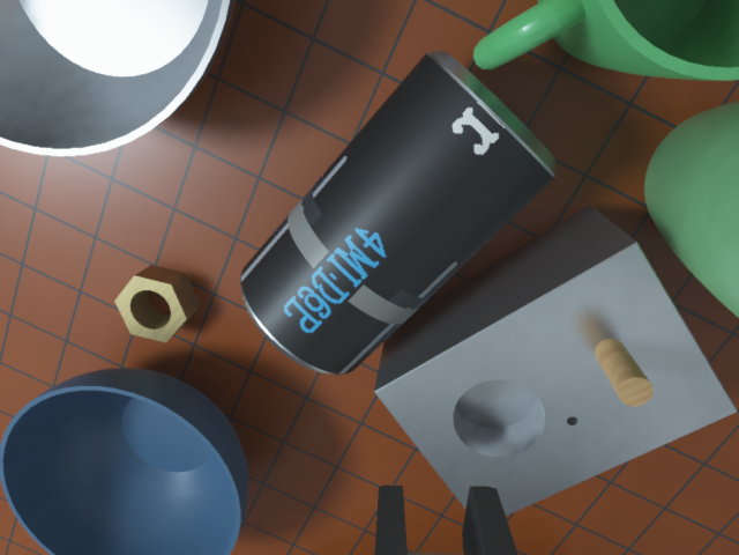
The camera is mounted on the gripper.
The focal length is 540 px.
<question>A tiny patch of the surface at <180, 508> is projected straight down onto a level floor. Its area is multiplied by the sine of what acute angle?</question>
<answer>47 deg.</answer>
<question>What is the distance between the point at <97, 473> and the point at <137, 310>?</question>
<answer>107 mm.</answer>
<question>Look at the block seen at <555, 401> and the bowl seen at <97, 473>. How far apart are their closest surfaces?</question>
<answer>82 mm.</answer>
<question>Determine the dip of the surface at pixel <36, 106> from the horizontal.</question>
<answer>62 deg.</answer>
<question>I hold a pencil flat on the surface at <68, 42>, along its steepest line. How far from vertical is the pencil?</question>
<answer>90 deg.</answer>
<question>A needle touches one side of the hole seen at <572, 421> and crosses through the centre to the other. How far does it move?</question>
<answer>4 mm.</answer>
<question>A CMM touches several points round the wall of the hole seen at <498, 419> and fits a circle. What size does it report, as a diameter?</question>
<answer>36 mm.</answer>
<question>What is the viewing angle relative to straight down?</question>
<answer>21 deg.</answer>
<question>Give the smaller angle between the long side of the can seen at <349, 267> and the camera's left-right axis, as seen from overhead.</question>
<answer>48 deg.</answer>
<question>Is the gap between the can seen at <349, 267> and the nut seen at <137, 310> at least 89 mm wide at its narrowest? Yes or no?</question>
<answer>No.</answer>
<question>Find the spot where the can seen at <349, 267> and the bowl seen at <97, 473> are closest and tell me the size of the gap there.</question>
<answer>62 mm.</answer>
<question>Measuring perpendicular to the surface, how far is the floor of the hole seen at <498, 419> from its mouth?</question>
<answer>19 mm.</answer>
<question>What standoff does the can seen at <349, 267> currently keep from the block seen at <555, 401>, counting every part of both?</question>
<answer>6 mm.</answer>
